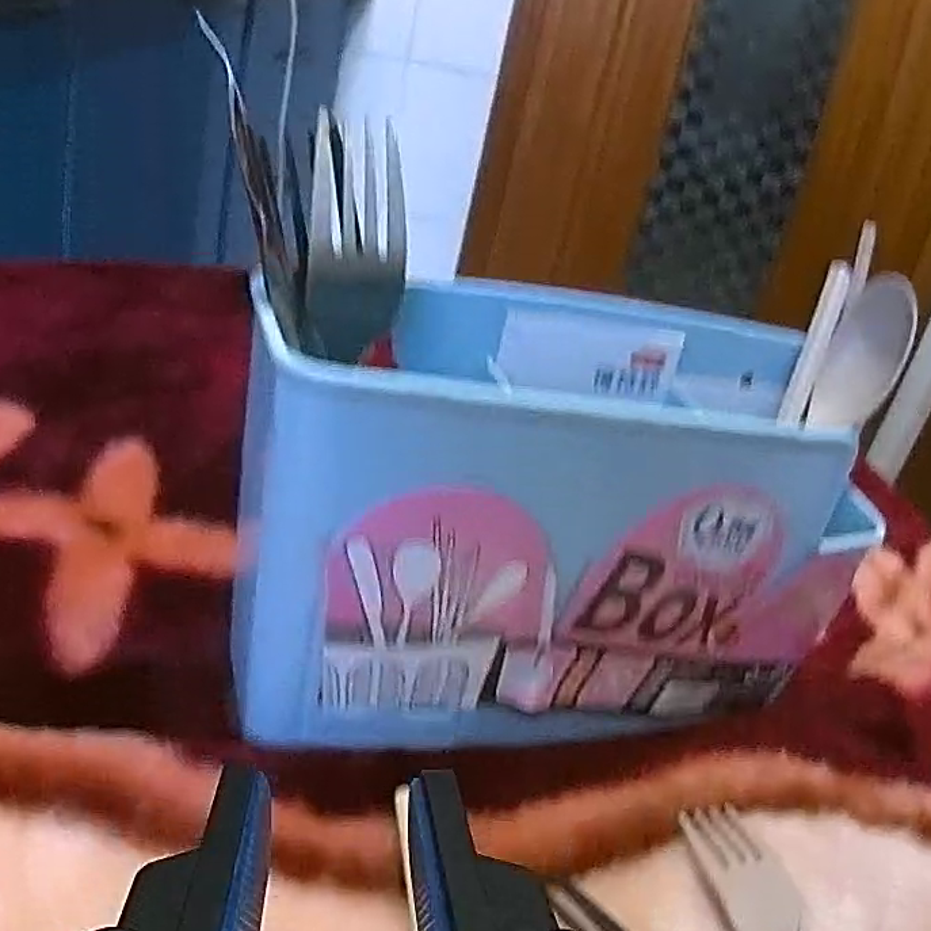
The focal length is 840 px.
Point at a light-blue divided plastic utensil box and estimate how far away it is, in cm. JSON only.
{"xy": [473, 556], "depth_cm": 18.1}
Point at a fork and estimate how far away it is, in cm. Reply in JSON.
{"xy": [752, 892], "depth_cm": 19.1}
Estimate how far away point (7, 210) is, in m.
0.753
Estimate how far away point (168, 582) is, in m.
0.254
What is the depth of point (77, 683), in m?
0.223
